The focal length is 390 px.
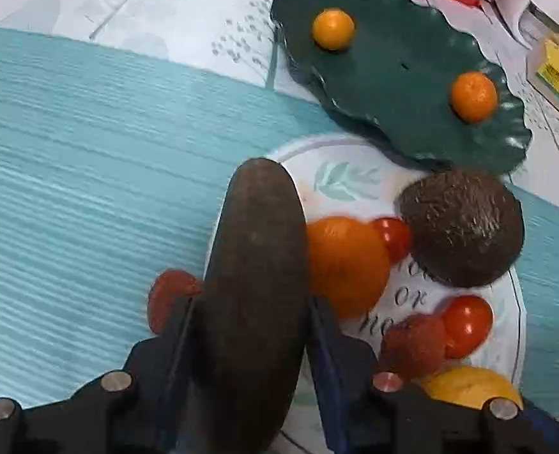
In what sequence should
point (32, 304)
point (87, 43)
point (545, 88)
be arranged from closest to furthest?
point (32, 304) < point (87, 43) < point (545, 88)

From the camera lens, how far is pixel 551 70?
14.55 inches

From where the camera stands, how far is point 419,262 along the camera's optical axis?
7.91 inches

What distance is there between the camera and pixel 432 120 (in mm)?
271

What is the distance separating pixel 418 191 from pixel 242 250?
11.3 centimetres

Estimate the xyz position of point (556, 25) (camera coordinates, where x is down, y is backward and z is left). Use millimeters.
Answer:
(-283, -410, -414)

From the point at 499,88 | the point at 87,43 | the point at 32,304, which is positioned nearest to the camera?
the point at 32,304

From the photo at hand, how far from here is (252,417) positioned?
10.1cm

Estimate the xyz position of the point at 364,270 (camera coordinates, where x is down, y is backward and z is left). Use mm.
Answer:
(17, -155, -34)

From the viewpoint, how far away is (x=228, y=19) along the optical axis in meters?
0.268

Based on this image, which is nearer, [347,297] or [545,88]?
[347,297]

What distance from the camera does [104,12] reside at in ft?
0.776

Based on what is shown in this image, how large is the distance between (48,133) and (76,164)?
0.092ft

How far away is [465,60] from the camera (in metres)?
0.328

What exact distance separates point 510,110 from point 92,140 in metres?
0.332

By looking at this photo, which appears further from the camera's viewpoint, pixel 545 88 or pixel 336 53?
pixel 545 88

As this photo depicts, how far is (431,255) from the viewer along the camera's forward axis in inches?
7.32

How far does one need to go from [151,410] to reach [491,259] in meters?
0.166

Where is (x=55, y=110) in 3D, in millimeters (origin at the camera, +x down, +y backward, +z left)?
(-65, -186, 124)

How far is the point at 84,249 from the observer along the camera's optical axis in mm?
158

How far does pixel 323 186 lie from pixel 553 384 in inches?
8.12

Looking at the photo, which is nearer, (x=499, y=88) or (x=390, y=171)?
(x=390, y=171)

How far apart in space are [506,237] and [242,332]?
0.467 ft
